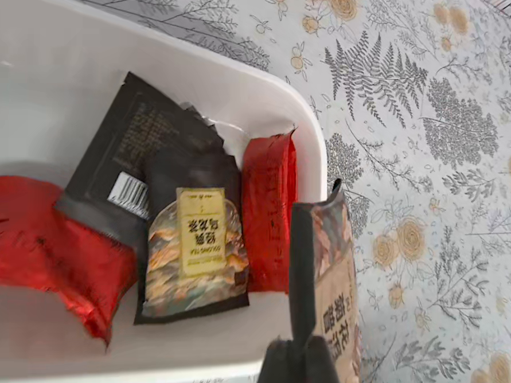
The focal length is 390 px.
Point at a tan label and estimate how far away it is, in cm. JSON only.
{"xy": [202, 211], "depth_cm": 24.7}
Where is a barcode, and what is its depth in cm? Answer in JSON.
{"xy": [129, 189], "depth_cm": 21.8}
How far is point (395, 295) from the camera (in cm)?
35.8
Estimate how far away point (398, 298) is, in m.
0.360
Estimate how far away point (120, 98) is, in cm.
23.0
